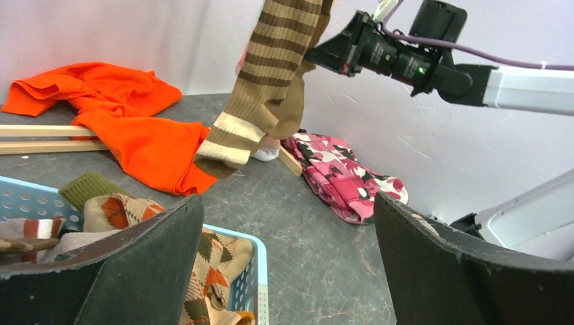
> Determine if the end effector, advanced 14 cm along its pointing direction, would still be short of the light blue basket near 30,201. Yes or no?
No
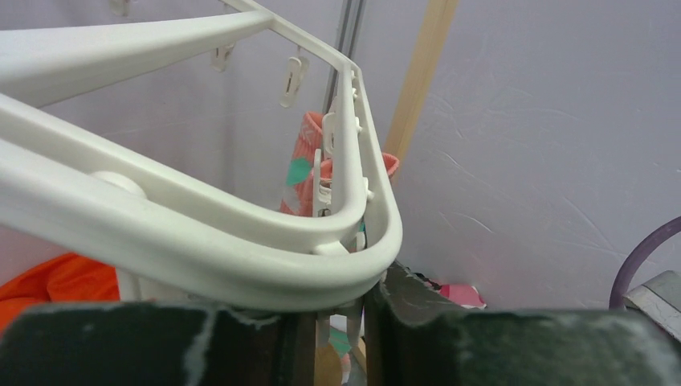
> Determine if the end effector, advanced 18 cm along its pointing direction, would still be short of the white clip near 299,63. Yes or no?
Yes
